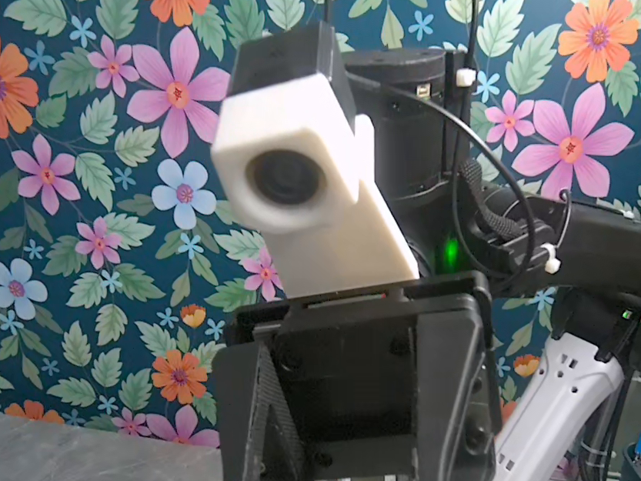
From the look of it, the surface at x=334, y=48 is six inches from the camera.
From the look of it, the surface at x=256, y=55 is six inches from the camera.
From the look of it, the surface at x=171, y=451 is twenty-nine inches from the camera.
From the look of it, the surface at x=278, y=218 is six inches from the camera.
From the look of it, the surface at x=379, y=20 is twenty-six inches from the camera.
From the look of it, the surface at x=578, y=129 is twenty-six inches from the camera.
The camera is separated from the surface at x=218, y=380 by seven inches.
